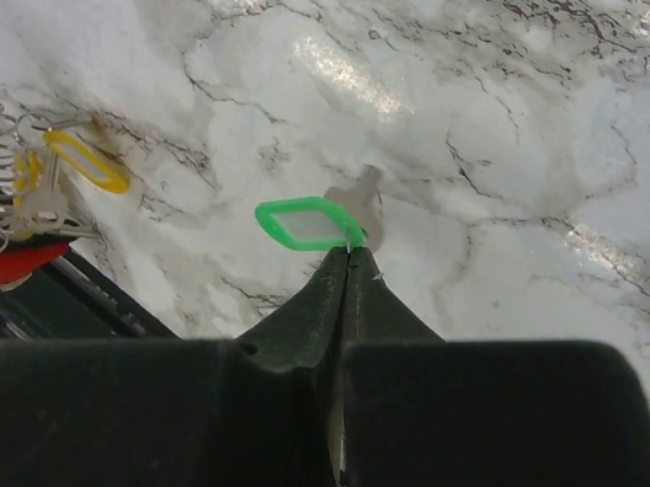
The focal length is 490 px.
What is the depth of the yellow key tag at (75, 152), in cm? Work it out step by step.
True size ≈ 4.9 cm
Opposite edges: (47, 132), (126, 190)
Apparent size = √((126 - 47)² + (190 - 132)²) = 98 px
Distance from the camera = focal length × true size / apparent size = 490 × 4.9 / 98 = 24.5 cm
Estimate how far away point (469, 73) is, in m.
0.182
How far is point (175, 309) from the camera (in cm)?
28.3
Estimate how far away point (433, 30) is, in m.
0.181
